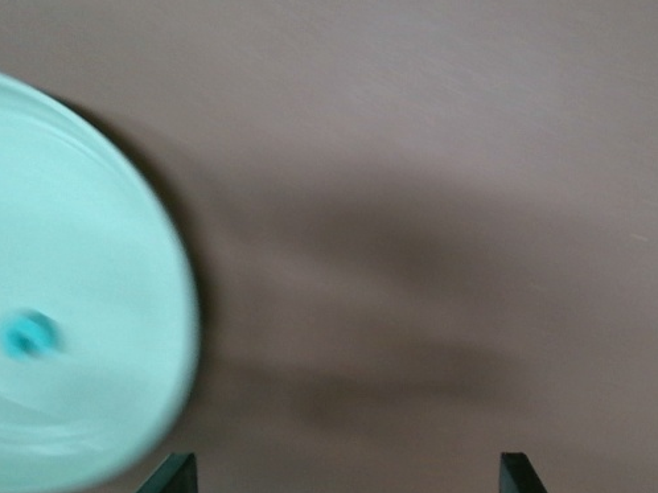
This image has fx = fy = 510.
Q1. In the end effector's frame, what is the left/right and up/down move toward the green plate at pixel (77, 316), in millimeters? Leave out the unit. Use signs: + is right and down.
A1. [-137, -32]

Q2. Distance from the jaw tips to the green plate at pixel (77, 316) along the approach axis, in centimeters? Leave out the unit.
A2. 8.4

